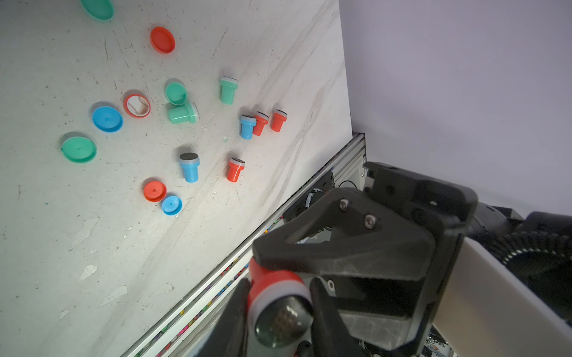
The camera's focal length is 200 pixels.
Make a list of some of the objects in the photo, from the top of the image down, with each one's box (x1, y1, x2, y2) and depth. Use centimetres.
1. red round cap: [150, 26, 175, 54]; 24.8 cm
2. green round cap: [165, 82, 188, 106]; 26.8 cm
3. red round cap: [124, 93, 150, 118]; 23.6 cm
4. blue round cap: [92, 106, 123, 132]; 22.4 cm
5. green round cap: [61, 137, 97, 163]; 21.1 cm
6. red round cap: [143, 181, 167, 202]; 26.9 cm
7. blue round cap: [161, 195, 183, 216]; 28.7 cm

